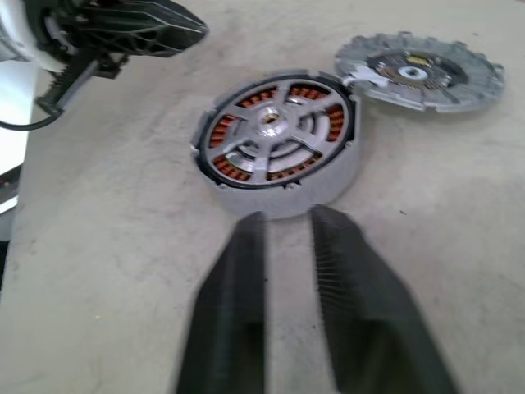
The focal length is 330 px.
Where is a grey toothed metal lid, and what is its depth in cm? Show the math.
Location: (425, 73)
Edges: (335, 56), (503, 87)
Span in the image = √((503 − 335)² + (87 − 56)²) = 171 px
Real span ≈ 8.8 cm
Distance = focal length × real span / span in the image = 330 × 8.8 / 171 = 17.0 cm
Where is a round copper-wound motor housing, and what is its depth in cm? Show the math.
Location: (276, 143)
Edges: (204, 176), (360, 114)
Span in the image = √((360 − 204)² + (176 − 114)²) = 168 px
Real span ≈ 8.1 cm
Distance = focal length × real span / span in the image = 330 × 8.1 / 168 = 15.9 cm
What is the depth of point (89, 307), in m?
0.157
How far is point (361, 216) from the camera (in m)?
0.148
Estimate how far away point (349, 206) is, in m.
0.153
